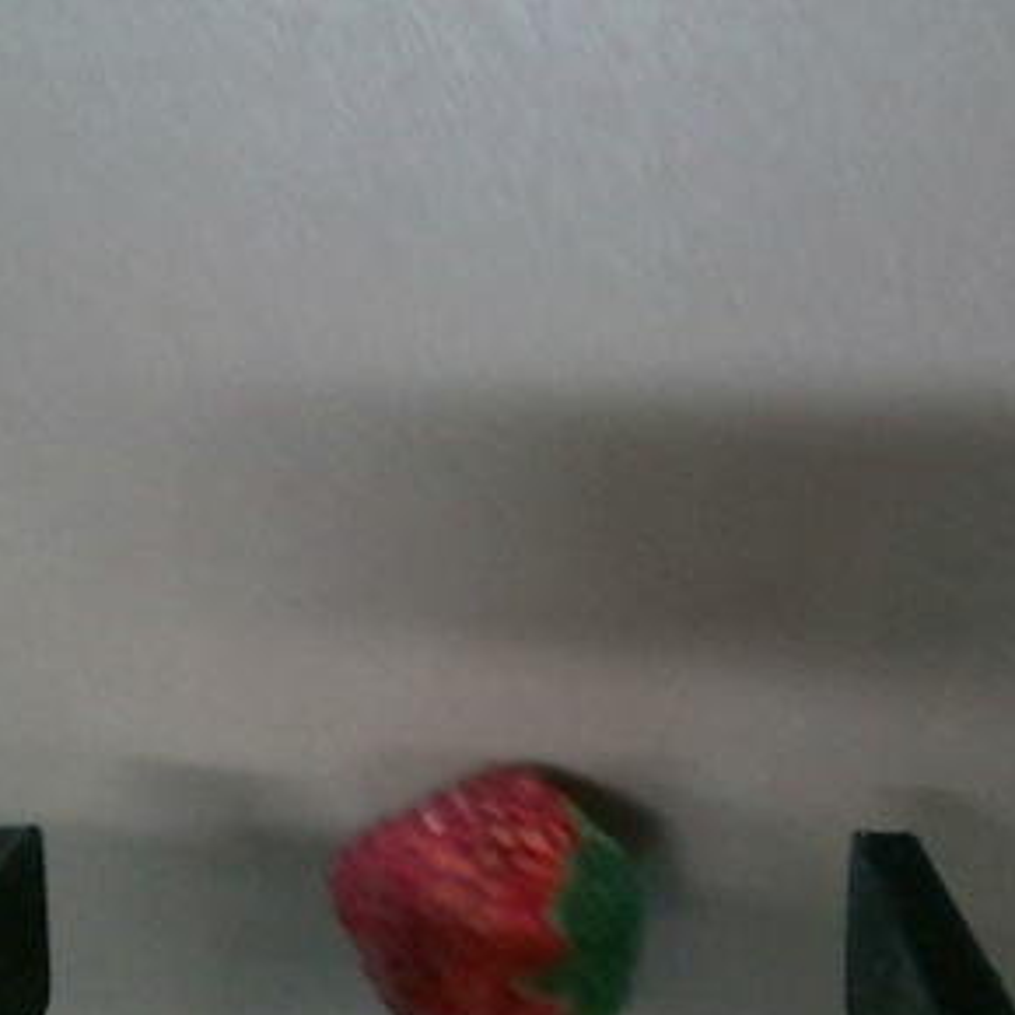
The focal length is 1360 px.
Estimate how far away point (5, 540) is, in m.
0.178
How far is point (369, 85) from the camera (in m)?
0.166
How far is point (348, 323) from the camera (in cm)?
16.9
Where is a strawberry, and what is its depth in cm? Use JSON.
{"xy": [491, 908], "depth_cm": 15.8}
